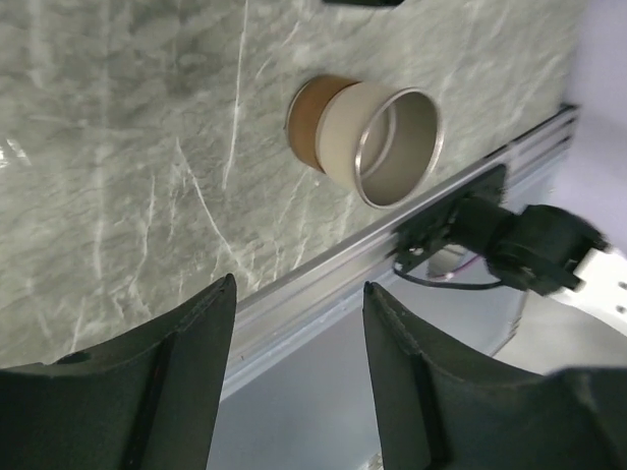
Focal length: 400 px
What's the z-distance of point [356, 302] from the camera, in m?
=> 0.444 meters
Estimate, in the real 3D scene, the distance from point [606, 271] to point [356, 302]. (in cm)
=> 24.1 centimeters
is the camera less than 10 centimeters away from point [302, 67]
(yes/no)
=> No
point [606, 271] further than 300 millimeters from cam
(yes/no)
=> Yes
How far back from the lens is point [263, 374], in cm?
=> 39.5 centimeters
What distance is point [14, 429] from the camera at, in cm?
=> 4.6 centimeters
